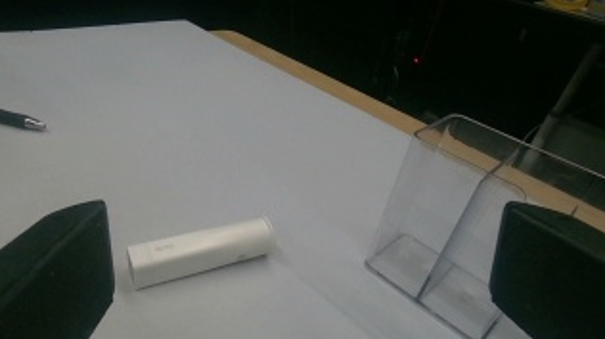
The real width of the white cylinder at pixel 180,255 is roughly 2.2 cm.
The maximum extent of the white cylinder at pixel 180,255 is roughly 8.9 cm.
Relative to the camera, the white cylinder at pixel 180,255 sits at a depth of 24.2 cm.
